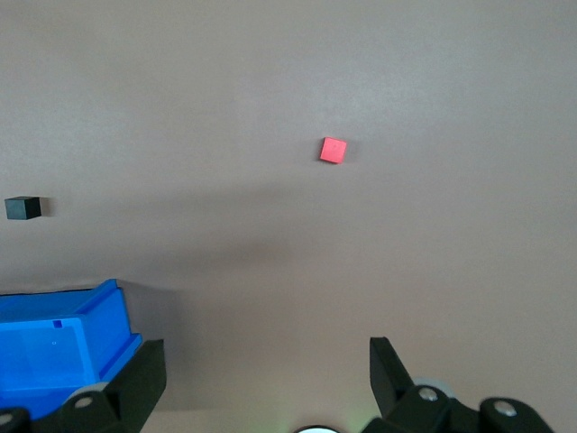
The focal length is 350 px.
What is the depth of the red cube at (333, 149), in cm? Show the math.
Physical size ≈ 3.6 cm
Edges: (330, 162), (336, 139)
Size in pixels = √((336 − 330)² + (162 − 139)²) = 24 px
Depth = focal length × physical size / size in pixels = 350 × 3.6 / 24 = 52.5 cm
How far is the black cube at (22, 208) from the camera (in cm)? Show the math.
Physical size ≈ 3.9 cm
Edges: (22, 197), (22, 219)
Size in pixels = 219 − 197 = 22 px
Depth = focal length × physical size / size in pixels = 350 × 3.9 / 22 = 62.0 cm
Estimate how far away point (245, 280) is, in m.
0.637
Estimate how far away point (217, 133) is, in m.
0.577
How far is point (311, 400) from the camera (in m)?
0.690
